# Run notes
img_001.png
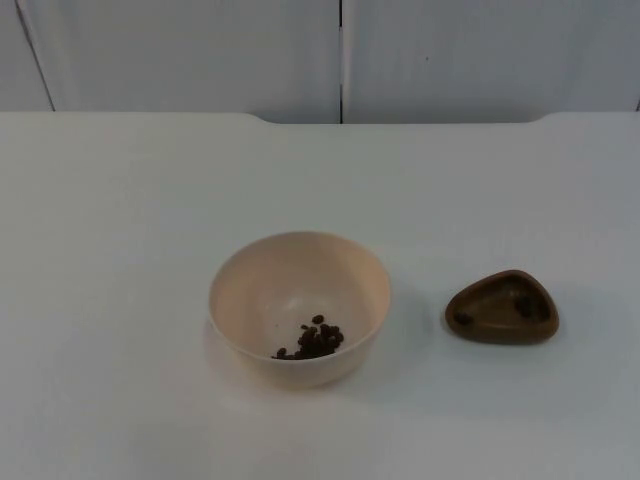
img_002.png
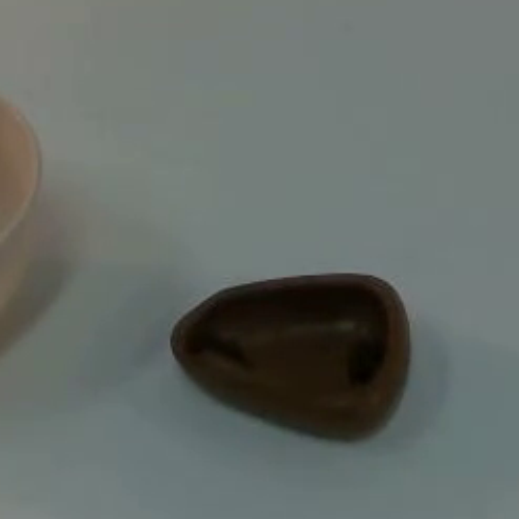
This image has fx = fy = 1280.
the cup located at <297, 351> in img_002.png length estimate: 0.094 m
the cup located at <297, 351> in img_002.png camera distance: 0.515 m
